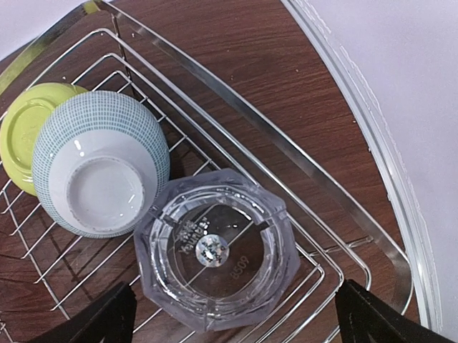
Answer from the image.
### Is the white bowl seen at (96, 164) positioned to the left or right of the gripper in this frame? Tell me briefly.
Should be left.

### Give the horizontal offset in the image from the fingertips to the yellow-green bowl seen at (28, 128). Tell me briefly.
Close to 0.16m to the left.

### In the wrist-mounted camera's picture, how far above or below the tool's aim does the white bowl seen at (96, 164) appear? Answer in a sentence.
Moving 0.04m up aligns it.

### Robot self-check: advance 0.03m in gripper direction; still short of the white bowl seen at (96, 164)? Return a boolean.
true

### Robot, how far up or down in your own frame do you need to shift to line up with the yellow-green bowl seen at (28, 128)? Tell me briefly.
Around 0.06m up, I think.

